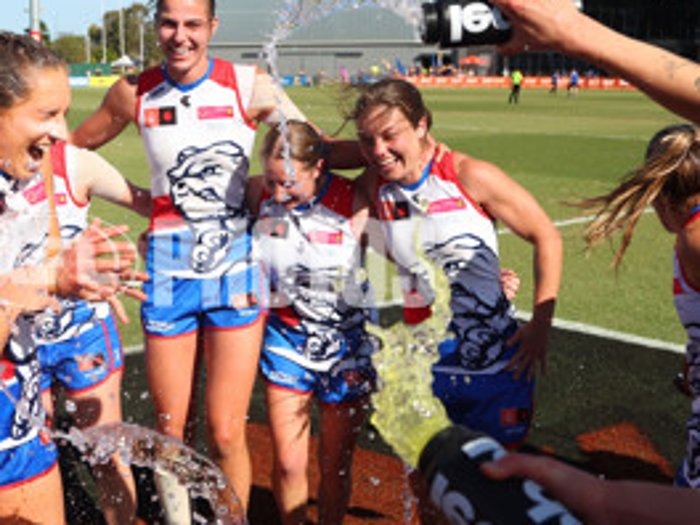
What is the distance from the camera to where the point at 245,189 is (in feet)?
15.1

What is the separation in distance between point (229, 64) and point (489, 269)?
1.75 metres

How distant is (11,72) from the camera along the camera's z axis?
10.3 ft

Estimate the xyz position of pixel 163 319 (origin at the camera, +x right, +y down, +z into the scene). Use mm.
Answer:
(-924, 283, 4367)

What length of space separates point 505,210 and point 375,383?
1.05m

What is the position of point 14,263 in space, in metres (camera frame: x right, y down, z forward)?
(-1.25, 0.00, 3.20)

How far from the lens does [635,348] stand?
8.17 meters

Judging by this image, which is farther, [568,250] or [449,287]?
[568,250]

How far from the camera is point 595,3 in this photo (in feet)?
254

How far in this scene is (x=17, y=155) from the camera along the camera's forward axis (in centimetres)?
325

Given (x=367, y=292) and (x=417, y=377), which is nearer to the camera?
(x=417, y=377)

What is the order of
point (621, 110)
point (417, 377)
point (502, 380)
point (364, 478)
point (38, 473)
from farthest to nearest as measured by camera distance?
point (621, 110) → point (364, 478) → point (502, 380) → point (38, 473) → point (417, 377)

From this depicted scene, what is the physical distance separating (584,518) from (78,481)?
4.36 m

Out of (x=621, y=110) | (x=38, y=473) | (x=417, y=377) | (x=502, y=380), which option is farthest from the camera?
(x=621, y=110)

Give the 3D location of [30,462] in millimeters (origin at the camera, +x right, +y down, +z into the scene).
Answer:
(-1191, 752, 3223)

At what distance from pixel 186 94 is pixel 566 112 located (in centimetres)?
3577

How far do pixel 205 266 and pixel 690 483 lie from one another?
2255mm

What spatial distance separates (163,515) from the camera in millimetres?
5090

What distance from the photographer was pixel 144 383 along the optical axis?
6.93 m

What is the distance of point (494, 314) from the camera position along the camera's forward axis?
3966 mm

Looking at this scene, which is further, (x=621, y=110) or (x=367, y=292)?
(x=621, y=110)

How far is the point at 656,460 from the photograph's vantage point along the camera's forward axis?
605cm

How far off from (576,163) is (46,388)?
18.2 metres
